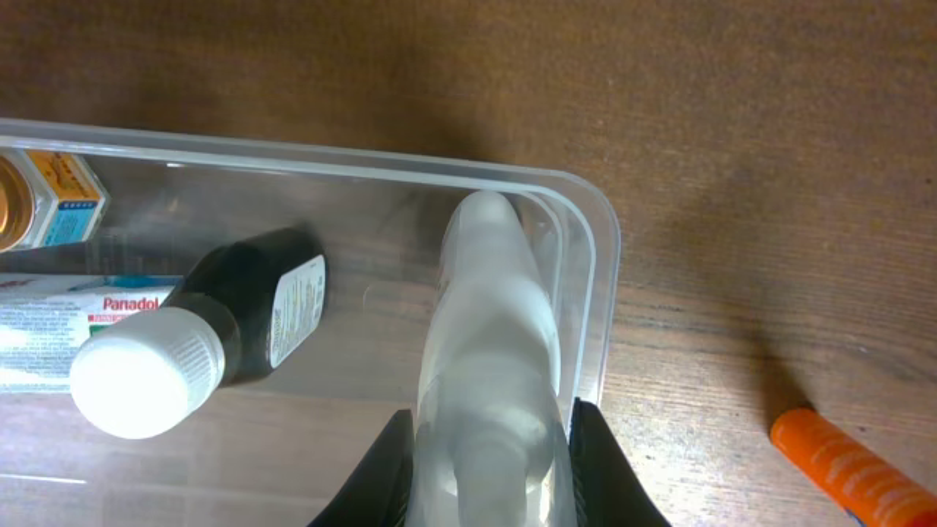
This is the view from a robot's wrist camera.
Would cropping away the left half of the photo leave the orange tube in it? Yes.
With only the camera's flash as light, would the white cap at (148, 366) receive more flash light than the orange tube? Yes.
If the container at (249, 467) were pushed sideways toward the image's nearest edge, would it go left or right? Left.
Which direction, left or right from the camera's perspective, does the dark bottle at (236, 316) travel if someone pushes it directly away from the orange tube? Left.
Moving the white cap at (148, 366) away from the photo's centre by pushing: which side is the pusher on, left or right? Right.
